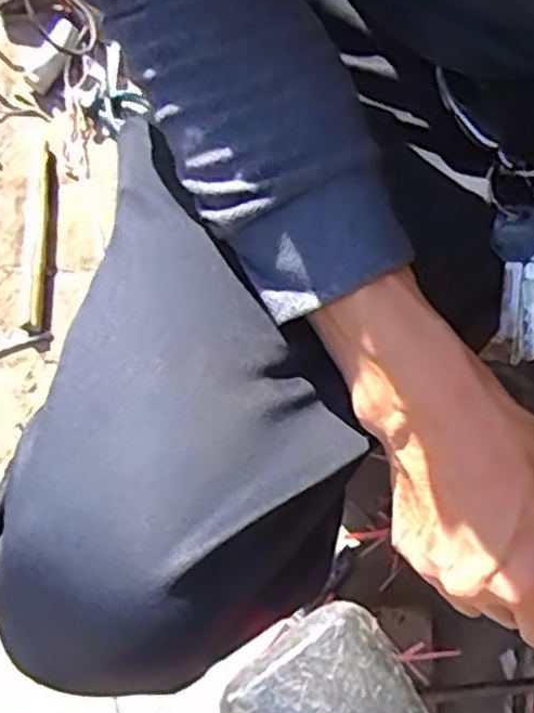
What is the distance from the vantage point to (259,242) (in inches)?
14.10

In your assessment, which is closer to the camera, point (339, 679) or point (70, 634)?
point (339, 679)

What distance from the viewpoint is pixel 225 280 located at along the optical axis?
1.225 feet

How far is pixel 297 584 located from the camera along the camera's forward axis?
0.37 meters

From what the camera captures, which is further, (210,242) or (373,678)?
(210,242)

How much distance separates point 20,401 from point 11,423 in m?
0.03

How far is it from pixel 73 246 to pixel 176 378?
0.81 metres

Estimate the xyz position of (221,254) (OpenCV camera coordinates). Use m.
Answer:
(-0.021, -0.048, 0.379)

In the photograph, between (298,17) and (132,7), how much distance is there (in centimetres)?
7.2

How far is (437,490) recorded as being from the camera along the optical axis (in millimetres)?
345

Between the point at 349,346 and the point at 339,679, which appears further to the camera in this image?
the point at 349,346

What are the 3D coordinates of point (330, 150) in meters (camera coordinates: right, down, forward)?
(0.027, -0.087, 0.348)

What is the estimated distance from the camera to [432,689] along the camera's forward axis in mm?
680

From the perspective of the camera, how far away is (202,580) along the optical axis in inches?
12.29

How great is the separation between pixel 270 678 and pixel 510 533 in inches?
8.48

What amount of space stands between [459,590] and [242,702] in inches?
9.11

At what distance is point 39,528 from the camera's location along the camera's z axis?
312mm

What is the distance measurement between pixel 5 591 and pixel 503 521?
0.680 feet

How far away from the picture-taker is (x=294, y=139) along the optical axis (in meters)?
0.34

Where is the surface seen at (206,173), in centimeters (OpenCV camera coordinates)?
(-2.6, -7.9, 35.3)

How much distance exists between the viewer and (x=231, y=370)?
13.78 inches

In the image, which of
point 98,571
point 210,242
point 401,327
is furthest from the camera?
point 210,242

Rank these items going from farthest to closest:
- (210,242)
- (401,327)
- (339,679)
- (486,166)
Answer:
(486,166) > (210,242) > (401,327) > (339,679)
